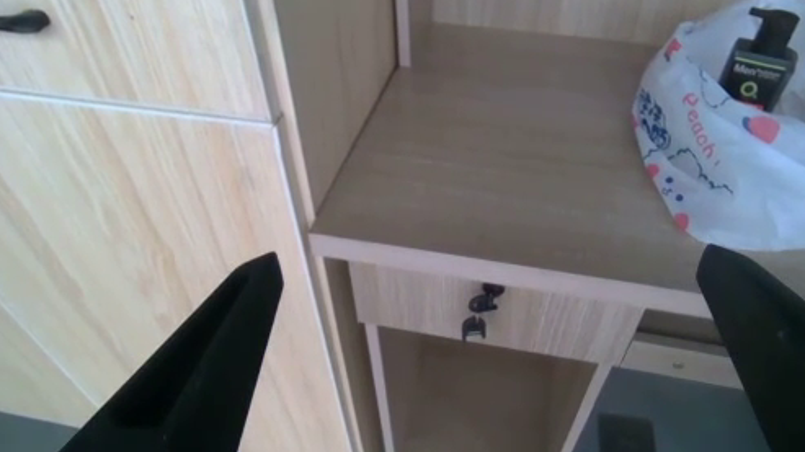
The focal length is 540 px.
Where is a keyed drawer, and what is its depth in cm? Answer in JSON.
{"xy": [565, 327], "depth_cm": 52.0}
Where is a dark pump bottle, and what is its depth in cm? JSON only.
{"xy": [761, 59], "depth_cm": 51.1}
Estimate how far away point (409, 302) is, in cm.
53.4
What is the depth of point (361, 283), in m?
0.525
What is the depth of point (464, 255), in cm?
45.9
